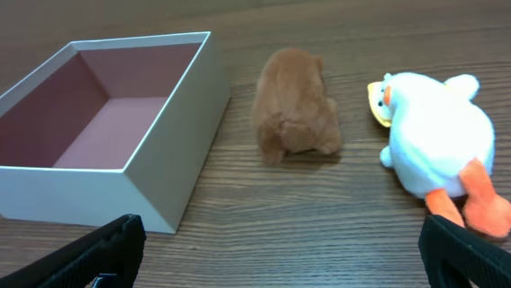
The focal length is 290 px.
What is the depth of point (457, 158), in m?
0.203
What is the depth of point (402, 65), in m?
0.384
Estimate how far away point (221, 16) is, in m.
0.583
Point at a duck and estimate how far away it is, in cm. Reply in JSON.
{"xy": [437, 152], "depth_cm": 20.8}
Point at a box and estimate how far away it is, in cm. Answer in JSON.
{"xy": [108, 118], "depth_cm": 38.8}
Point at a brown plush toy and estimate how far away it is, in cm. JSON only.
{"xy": [295, 118], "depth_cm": 25.6}
